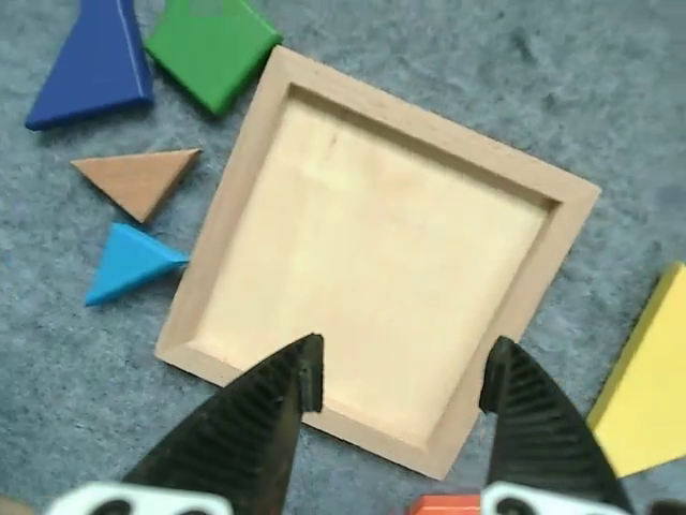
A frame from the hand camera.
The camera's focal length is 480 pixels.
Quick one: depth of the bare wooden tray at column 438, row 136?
Approximately 0.161 metres.
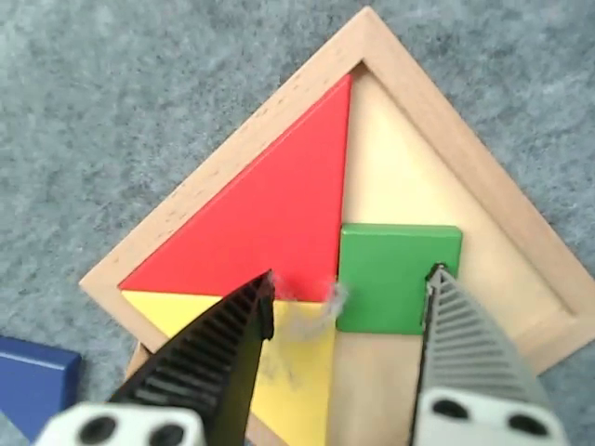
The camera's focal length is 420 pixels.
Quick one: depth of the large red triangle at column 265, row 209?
Approximately 0.121 metres.
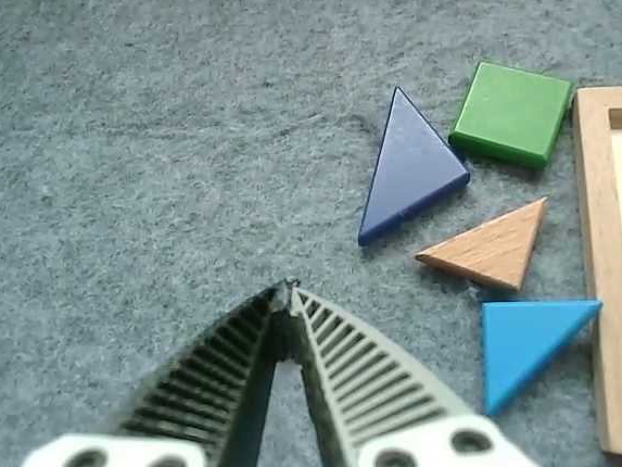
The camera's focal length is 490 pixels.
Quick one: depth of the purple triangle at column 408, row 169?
Approximately 0.175 metres.
